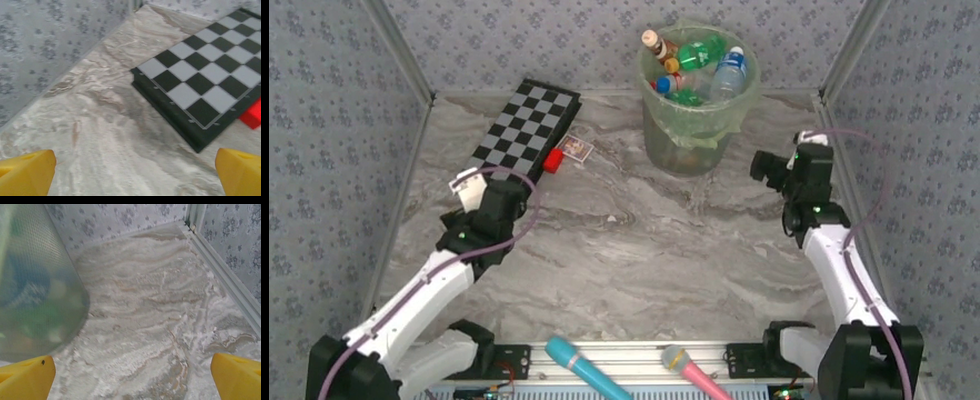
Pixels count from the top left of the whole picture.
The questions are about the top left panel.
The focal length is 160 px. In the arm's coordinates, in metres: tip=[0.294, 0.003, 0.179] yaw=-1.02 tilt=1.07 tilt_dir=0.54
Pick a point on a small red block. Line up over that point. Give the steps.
Small red block: at (252, 116)
Going straight down, the gripper lands at: (133, 190)
Error right in the picture ≈ 0.192 m
Error up in the picture ≈ 0.099 m
Picture right, in the arm's axes = (cos(yaw), sin(yaw)) = (cos(-1.02), sin(-1.02)) = (0.523, -0.852)
Picture up, in the arm's axes = (-sin(yaw), cos(yaw)) = (0.852, 0.523)
Move = error right * picture right + error up * picture up = 0.192 * (0.523, -0.852) + 0.099 * (0.852, 0.523) = (0.185, -0.112) m
Target = tip + move = (0.294, 0.003) + (0.185, -0.112) = (0.479, -0.109) m
Distance to move = sqrt(0.185^2 + (-0.112)^2) = 0.216 m
Lined up before moving (within 0.02 m)? 0.216 >= 0.02, so no
